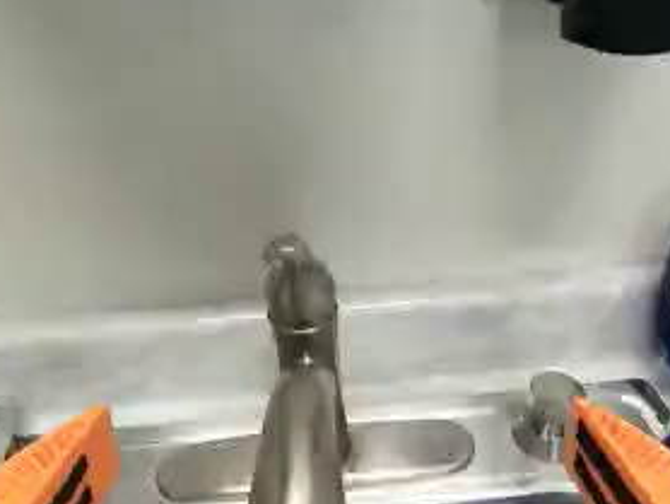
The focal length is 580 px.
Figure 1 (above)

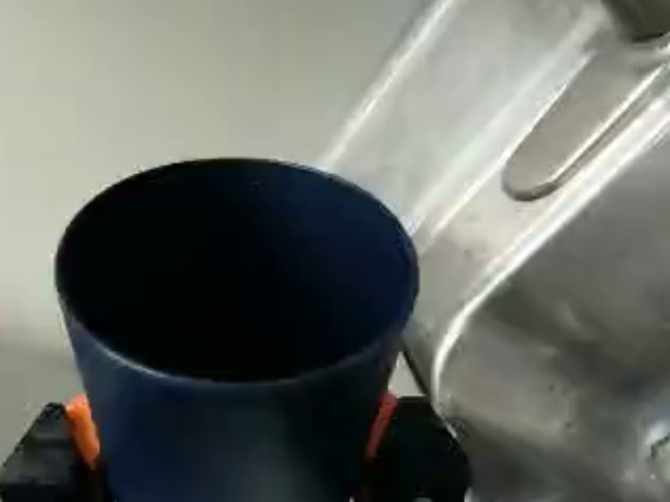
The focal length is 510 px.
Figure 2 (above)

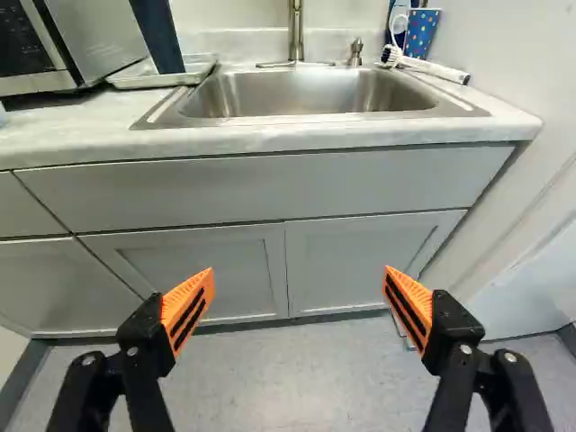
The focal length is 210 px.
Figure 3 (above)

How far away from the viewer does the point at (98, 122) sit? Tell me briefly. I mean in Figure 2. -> It's 39.7 centimeters away.
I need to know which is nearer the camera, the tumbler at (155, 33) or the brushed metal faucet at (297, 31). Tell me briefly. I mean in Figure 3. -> The tumbler, I think.
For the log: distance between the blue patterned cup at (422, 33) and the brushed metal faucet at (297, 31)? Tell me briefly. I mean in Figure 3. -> That's roughly 39.1 centimeters.
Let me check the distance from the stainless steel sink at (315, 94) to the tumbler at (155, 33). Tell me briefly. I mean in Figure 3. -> They're about 46.6 centimeters apart.
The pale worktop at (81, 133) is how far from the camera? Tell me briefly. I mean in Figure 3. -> Estimated at 35.0 centimeters.
